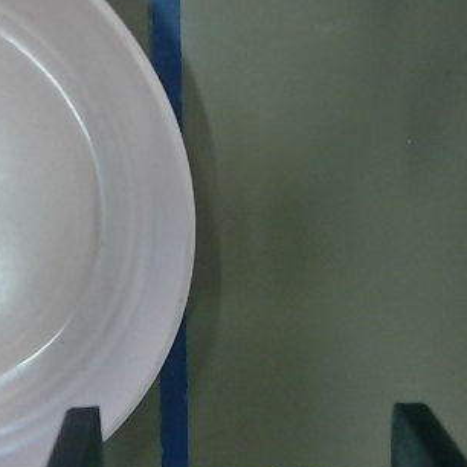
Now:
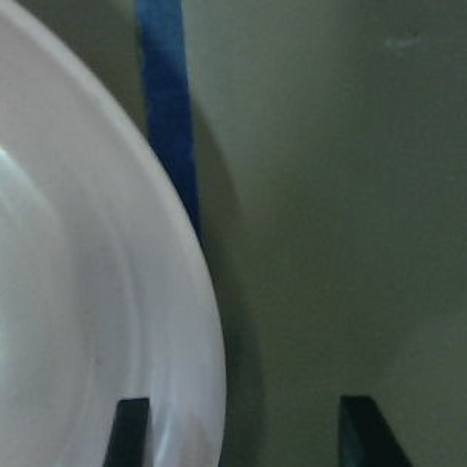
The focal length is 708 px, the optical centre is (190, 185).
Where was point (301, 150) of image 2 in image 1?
[255, 98]
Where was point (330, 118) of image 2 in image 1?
[276, 77]
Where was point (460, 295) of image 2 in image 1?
[361, 211]
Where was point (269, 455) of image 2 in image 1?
[222, 328]
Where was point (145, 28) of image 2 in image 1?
[155, 6]
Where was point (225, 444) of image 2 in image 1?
[190, 318]
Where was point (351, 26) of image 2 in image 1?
[292, 15]
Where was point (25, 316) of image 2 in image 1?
[53, 207]
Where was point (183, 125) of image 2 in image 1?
[176, 75]
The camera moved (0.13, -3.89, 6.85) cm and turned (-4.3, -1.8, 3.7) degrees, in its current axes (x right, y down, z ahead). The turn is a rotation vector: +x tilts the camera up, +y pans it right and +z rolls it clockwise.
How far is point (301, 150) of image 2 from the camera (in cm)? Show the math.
Match in image 1: (255, 98)
Lens distortion: small
Corrected for the turn = (255, 98) rotated by (4.3, 1.8, -3.7) degrees = (271, 38)
Shift in y = 38 − 150 = -112 px
Pixels from centre = 38 − 185 = -147 px
Depth = (focal length × move down − pixels from centre × move ahead) ÷ shift = (708 × (-3.89) − (-147) × 6.85) ÷ (-112) = (-2754.12 − (-1006.95)) ÷ (-112) = -1747.17 ÷ (-112) = 15.6 cm
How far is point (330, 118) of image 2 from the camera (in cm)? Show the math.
Match in image 1: (276, 77)
Lens distortion: small
Corrected for the turn = (276, 77) rotated by (4.3, 1.8, -3.7) degrees = (291, 15)
Shift in y = 15 − 118 = -103 px
Pixels from centre = 15 − 185 = -170 px
Depth = (focal length × move down − pixels from centre × move ahead) ÷ shift = (708 × (-3.89) − (-170) × 6.85) ÷ (-103) = (-2754.12 − (-1164.5)) ÷ (-103) = -1589.62 ÷ (-103) = 15.4 cm
